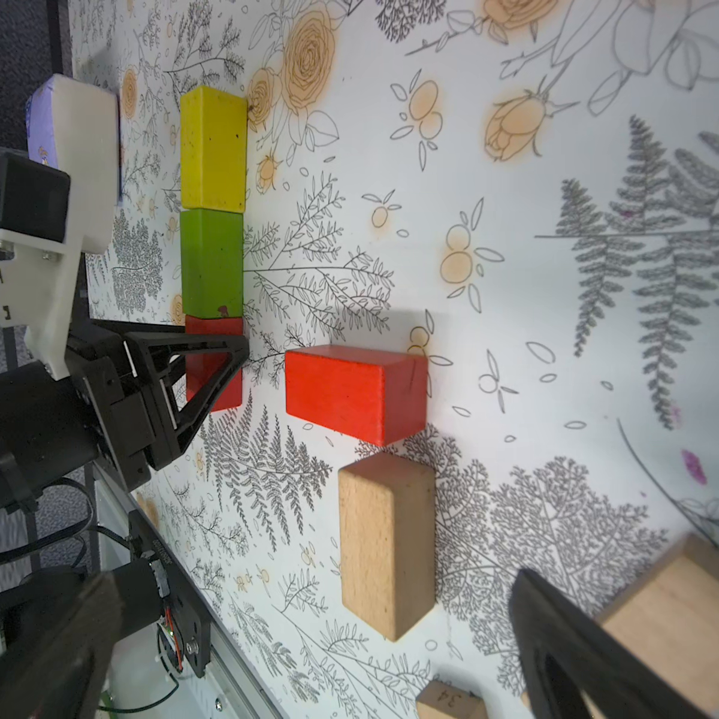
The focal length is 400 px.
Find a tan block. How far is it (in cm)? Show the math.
Pixel: (384, 485)
Edge pixels: (341, 546), (434, 546)
Size in pixels = 434 − 341 = 93 px
Real size ≈ 3.8 cm
Depth = focal length × real size / size in pixels = 400 × 3.8 / 93 = 16.3 cm
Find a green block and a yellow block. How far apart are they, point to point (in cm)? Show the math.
Green block: at (213, 230), depth ≈ 24.3 cm
Yellow block: at (213, 111), depth ≈ 22.7 cm
Gap in the image plane ≈ 5.8 cm
Depth gap = 24.3 − 22.7 = 1.6 cm
Total distance = √(gap in the image plane² + depth gap²) = √(5.8² + 1.6²) = 6.0 cm
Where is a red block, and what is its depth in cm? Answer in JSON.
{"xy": [356, 390], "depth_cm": 15.6}
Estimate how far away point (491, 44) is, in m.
0.133
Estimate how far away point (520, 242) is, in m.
0.133
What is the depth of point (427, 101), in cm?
15.3
